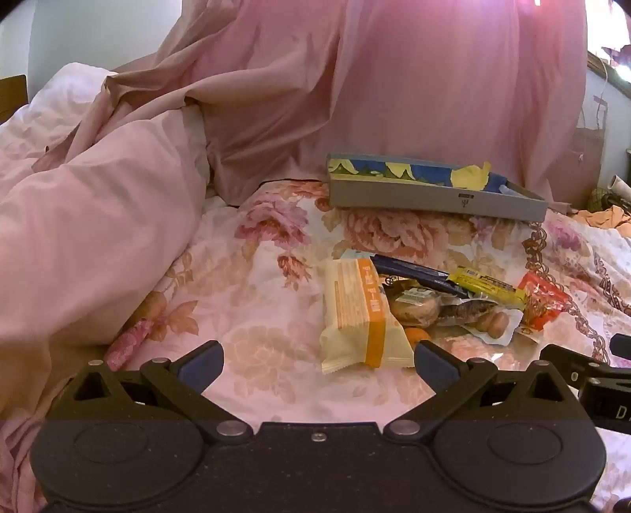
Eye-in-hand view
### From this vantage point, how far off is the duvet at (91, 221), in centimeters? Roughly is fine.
19 centimeters

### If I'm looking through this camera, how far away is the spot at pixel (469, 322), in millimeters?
274 millimeters

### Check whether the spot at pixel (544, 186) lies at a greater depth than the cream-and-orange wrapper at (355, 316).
yes

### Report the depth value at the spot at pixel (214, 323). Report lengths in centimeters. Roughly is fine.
29 centimeters

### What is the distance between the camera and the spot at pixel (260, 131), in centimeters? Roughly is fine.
48 centimeters

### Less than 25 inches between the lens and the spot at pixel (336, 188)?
yes

